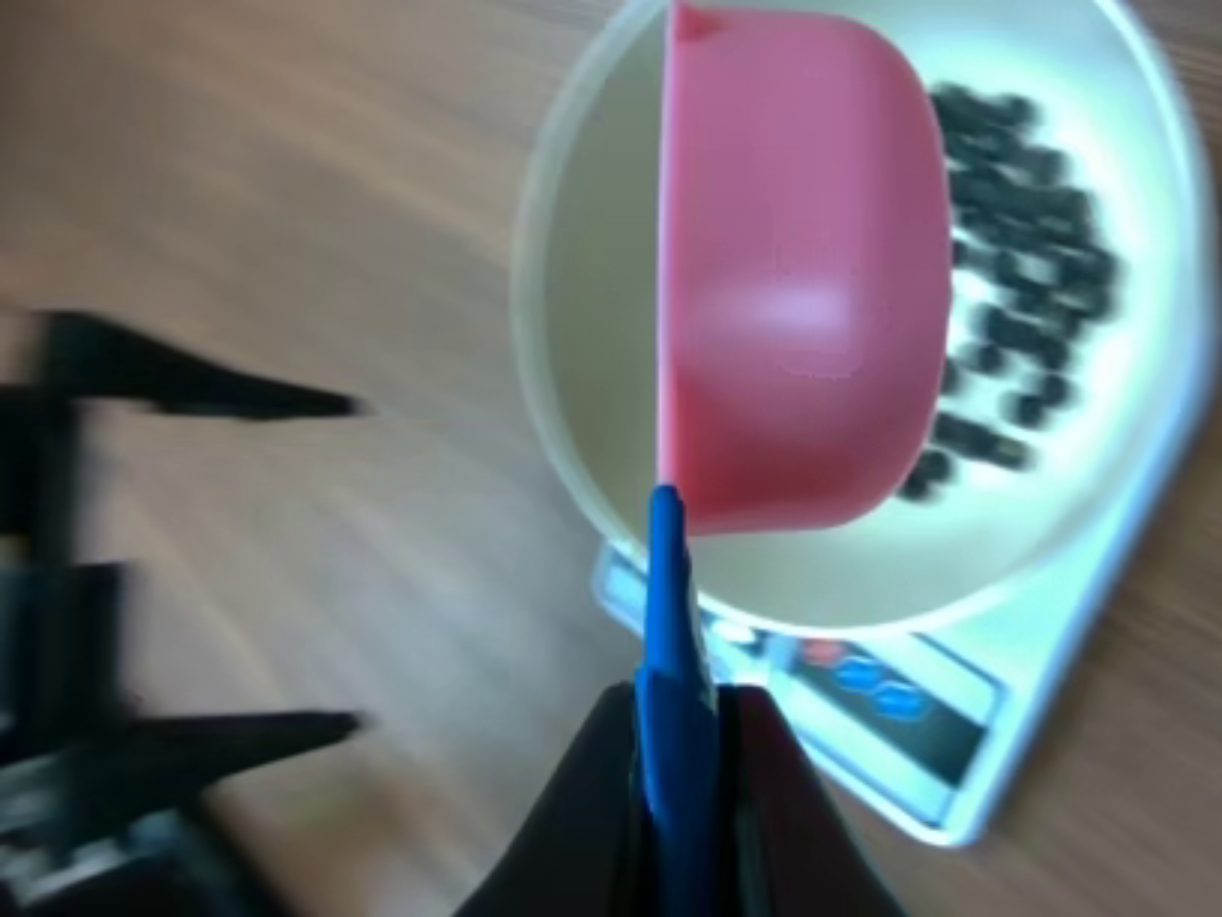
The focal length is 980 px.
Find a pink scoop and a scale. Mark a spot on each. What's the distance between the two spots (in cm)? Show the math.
Pink scoop: at (804, 163), depth ≈ 11.8 cm
Scale: at (917, 705), depth ≈ 29.1 cm
Difference in the image plane ≈ 13.6 cm
Depth difference = 29.1 - 11.8 = 17.3 cm
Straight-line distance = sqrt(difference in the image plane^2 + depth difference^2) = sqrt(13.6^2 + 17.3^2) = 22.0 cm
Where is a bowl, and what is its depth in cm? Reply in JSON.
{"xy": [1004, 19], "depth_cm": 22.6}
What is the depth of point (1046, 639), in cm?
26.8
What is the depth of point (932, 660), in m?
0.287
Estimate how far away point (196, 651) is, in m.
0.549
